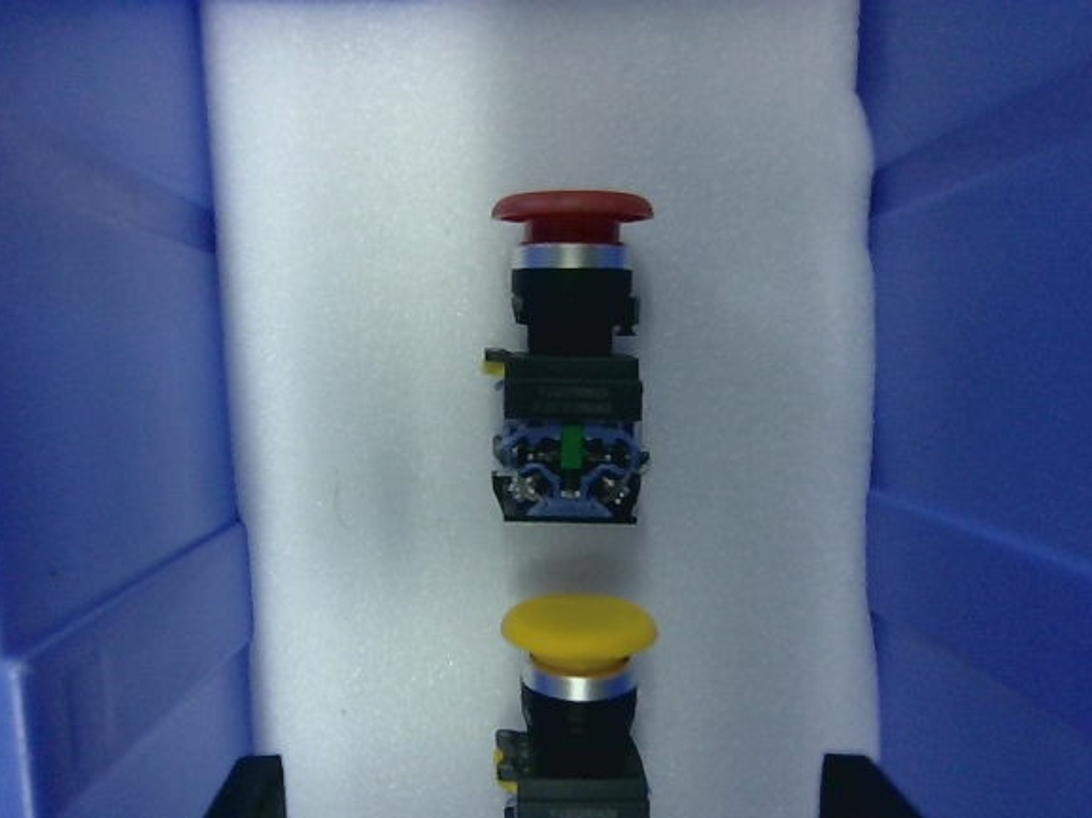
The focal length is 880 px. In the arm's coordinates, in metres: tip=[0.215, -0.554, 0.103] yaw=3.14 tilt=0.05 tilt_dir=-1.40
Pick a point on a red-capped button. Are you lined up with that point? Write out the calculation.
Red-capped button: pixel (573, 405)
Where the gripper would land: (547, 682)
Offset right in the image ≈ 0.007 m
Offset up in the image ≈ 0.066 m
Image right, in the arm's axes = (cos(yaw), sin(yaw)) = (cos(3.14), sin(3.14)) = (-1.000, 0.002)
Image up, in the arm's axes = (-sin(yaw), cos(yaw)) = (-0.002, -1.000)
Move = offset right · image right + offset up · image up = 0.007 · (-1.000, 0.002) + 0.066 · (-0.002, -1.000) = (-0.007, -0.066) m
Goal = tip + move = (0.215, -0.554) + (-0.007, -0.066) = (0.208, -0.620) m
Distance to move = √((-0.007)² + (-0.066)²) = 0.066 m
Lined up (within 0.02 m)? 0.066 ≥ 0.02, so no
